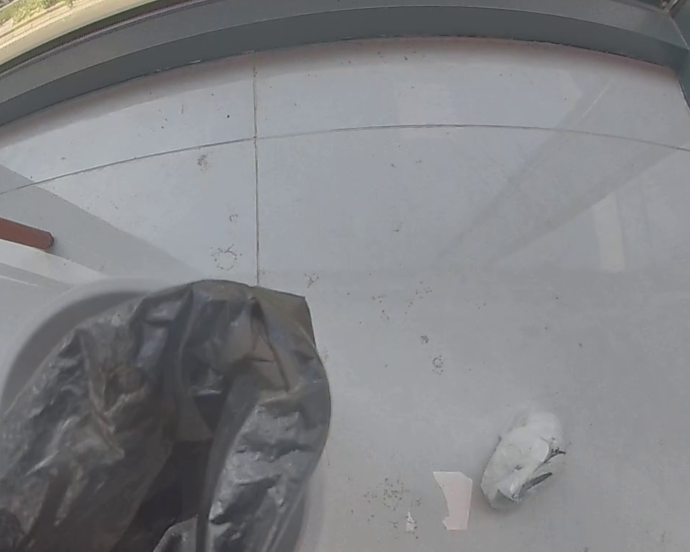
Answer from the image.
* **the spot at pixel <513, 527> depth estimate:** 384 millimeters
* **the spot at pixel <432, 522> distance to camera:** 383 millimeters
* **range to the spot at pixel <36, 44>:** 422 millimeters
* **measured depth of the spot at pixel <122, 45>:** 426 millimeters
* **range to the spot at pixel <108, 259>:** 428 millimeters
* **distance from camera to the spot at pixel <217, 135>:** 461 millimeters
